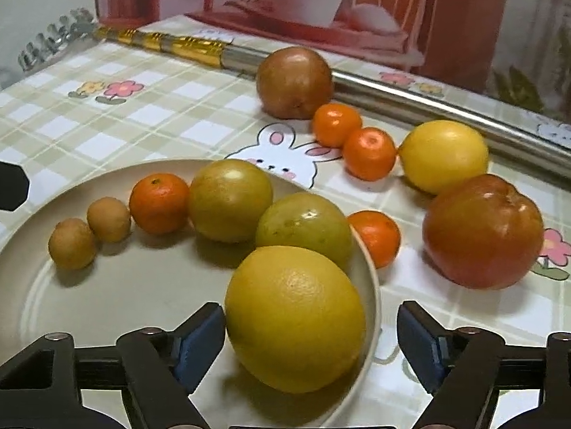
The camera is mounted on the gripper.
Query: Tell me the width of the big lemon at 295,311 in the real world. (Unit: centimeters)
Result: 5.3 cm.
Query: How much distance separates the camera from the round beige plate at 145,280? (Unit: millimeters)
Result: 214 mm.
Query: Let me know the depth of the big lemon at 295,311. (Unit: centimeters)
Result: 13.8 cm.
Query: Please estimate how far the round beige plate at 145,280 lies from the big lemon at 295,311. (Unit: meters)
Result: 0.113 m.
